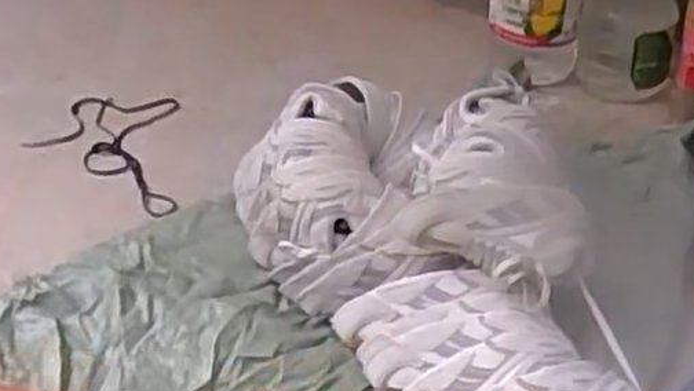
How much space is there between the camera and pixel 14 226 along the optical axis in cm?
143.2

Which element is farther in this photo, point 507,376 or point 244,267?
point 244,267

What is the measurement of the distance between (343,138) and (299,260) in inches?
6.52

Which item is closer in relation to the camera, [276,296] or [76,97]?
[276,296]

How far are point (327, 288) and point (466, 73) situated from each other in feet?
2.420

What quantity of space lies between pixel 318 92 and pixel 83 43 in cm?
92.6

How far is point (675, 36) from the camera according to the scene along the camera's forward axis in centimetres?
145.5

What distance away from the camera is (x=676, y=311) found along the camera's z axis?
1052 millimetres

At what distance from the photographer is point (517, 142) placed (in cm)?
105.5

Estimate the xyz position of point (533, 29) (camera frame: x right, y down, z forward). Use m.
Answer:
(0.322, -0.284, 1.540)

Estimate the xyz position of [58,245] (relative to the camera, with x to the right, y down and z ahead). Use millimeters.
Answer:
(-425, 77, 1407)

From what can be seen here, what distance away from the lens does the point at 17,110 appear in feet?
5.350

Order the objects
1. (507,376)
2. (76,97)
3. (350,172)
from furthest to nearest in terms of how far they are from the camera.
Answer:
(76,97), (350,172), (507,376)

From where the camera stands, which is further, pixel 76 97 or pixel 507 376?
pixel 76 97

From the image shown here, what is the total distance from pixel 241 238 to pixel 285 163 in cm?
22.2

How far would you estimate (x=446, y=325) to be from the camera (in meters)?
0.937

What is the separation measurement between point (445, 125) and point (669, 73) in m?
0.539

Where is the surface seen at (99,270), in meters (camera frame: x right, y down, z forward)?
(-0.303, 0.095, 1.163)

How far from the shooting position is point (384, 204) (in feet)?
3.562

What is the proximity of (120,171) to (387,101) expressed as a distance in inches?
17.73

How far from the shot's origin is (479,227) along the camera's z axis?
3.097ft

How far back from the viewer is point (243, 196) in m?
1.255

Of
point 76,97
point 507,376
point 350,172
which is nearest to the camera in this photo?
point 507,376
